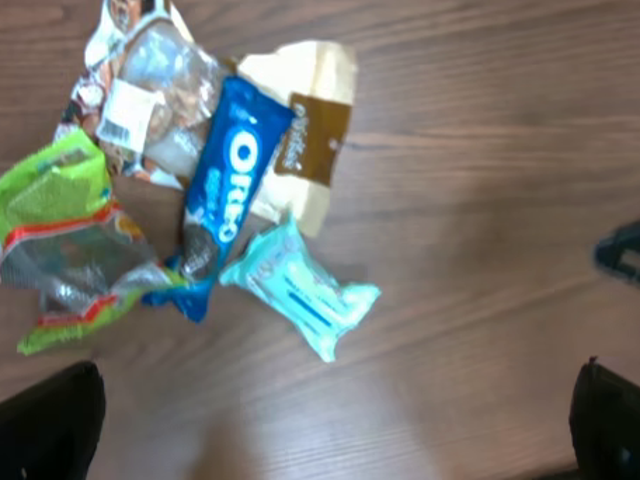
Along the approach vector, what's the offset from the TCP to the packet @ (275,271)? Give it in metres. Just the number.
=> 0.25
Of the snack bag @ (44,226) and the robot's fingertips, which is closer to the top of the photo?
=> the snack bag @ (44,226)
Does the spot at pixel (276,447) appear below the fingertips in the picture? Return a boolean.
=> true
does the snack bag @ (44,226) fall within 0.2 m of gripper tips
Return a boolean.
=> false
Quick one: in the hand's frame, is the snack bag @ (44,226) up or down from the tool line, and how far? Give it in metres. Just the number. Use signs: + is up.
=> -0.07
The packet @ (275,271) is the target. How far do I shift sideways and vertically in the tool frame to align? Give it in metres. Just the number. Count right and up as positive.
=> [-0.05, -0.12]
